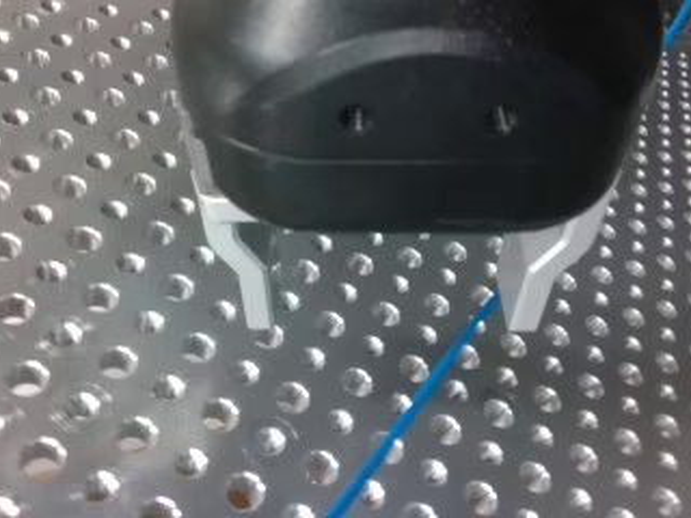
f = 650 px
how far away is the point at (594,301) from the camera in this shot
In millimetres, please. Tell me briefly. The distance from the camera to the point at (594,301) is 241 mm.
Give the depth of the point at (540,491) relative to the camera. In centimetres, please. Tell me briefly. The point at (540,491) lies at roughly 18.1 cm from the camera.
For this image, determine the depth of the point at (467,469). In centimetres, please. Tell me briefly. From where the picture was taken, the point at (467,469) is about 17.7 cm away.
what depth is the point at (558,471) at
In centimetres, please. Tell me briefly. The point at (558,471) lies at roughly 18.7 cm from the camera.
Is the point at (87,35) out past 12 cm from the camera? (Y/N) Y
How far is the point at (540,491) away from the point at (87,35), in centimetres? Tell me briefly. distance from the point at (540,491) to the point at (87,35) is roughly 21.2 cm
